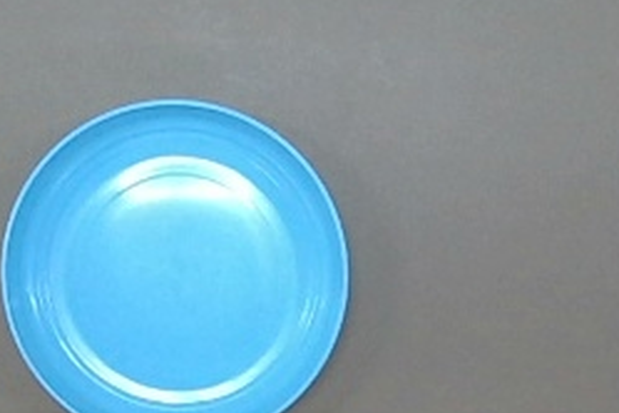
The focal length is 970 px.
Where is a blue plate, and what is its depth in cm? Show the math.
Location: (172, 274)
Edge pixels: (1, 273), (349, 273)
Apparent size = 349 − 1 = 348 px
Real size ≈ 19.9 cm
Distance from the camera = focal length × real size ÷ apparent size = 970 × 19.9 ÷ 348 = 55.5 cm
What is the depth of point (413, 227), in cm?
56.9
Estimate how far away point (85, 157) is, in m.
0.559
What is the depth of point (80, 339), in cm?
56.7
